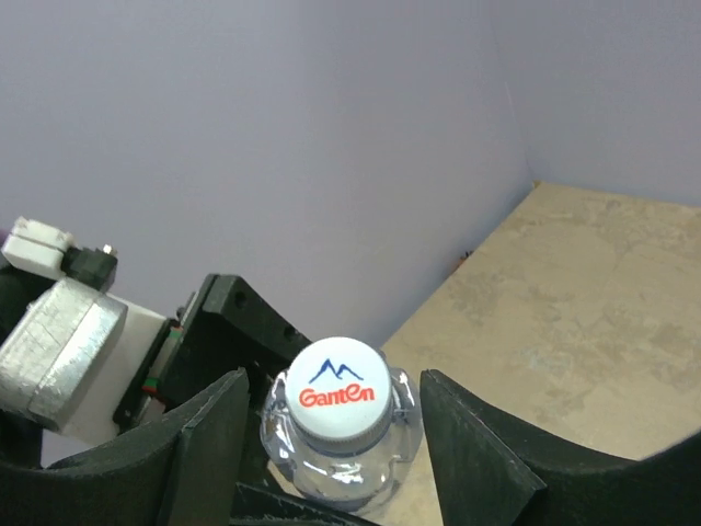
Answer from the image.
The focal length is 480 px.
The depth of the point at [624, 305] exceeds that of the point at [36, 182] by fifteen centimetres.
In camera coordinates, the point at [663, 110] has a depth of sixty-five centimetres.
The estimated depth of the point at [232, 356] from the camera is twenty-three centimetres.
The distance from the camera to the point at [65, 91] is forty-eight centimetres.
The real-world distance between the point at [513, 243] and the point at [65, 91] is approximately sixty-eight centimetres.
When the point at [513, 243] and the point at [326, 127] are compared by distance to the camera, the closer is the point at [326, 127].
